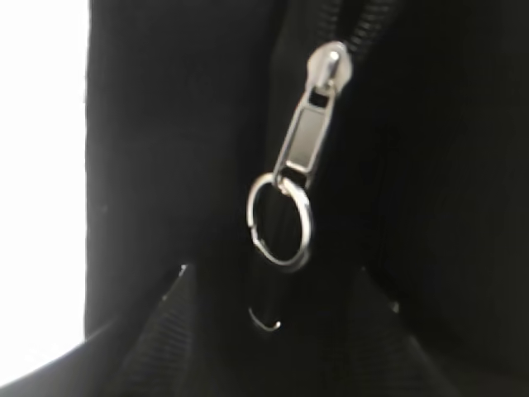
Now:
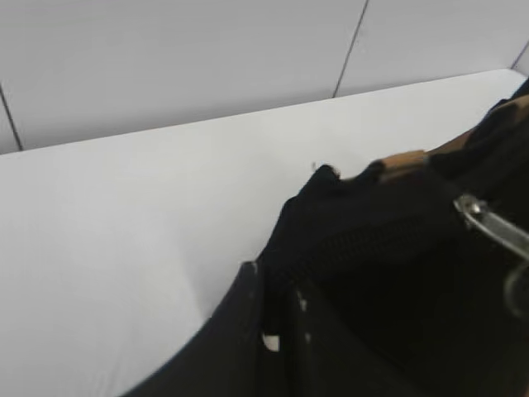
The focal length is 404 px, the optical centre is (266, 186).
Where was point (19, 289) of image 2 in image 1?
out of view
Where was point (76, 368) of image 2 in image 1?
out of view
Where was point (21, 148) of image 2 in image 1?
out of view
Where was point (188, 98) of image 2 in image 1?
out of view
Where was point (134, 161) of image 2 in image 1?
out of view
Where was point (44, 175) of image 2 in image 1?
out of view
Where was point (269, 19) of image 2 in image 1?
out of view
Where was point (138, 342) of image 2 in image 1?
out of view
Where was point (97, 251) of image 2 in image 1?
out of view
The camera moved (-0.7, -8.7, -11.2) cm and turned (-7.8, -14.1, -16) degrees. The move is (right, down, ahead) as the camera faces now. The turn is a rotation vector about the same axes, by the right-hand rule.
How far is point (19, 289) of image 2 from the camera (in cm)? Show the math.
In image 1: out of view, so can't triangulate
Depth by eye: about 29.3 cm
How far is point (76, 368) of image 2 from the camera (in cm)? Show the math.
In image 1: out of view, so can't triangulate
Depth by eye: about 27.0 cm
